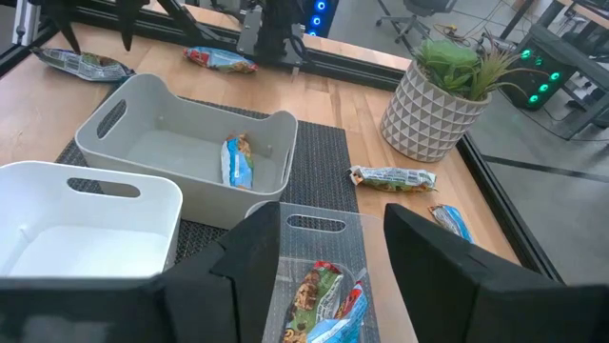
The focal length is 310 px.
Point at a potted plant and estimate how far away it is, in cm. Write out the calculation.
Pixel: (441, 99)
Edges: (410, 157), (480, 58)
Apparent span = √((480 - 410)² + (157 - 58)²) = 121 px
Physical span ≈ 17.5 cm
Distance from the camera = focal length · physical span / apparent span = 310 · 17.5 / 121 = 44.8 cm
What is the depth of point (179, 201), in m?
0.250
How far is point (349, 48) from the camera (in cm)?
74.3
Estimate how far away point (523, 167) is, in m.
2.325
